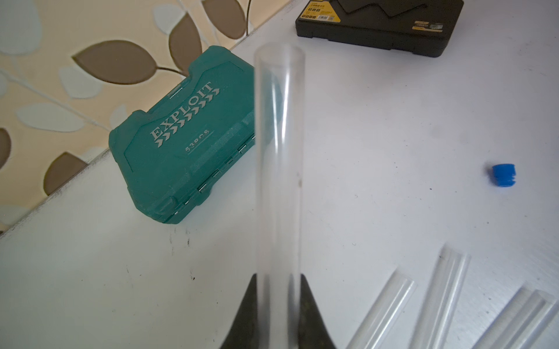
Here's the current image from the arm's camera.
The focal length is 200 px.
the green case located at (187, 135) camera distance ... 267 millimeters.
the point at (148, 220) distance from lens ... 293 millimeters.
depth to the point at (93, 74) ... 330 millimeters.
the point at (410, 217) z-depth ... 214 millimeters.
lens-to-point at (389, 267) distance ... 201 millimeters.
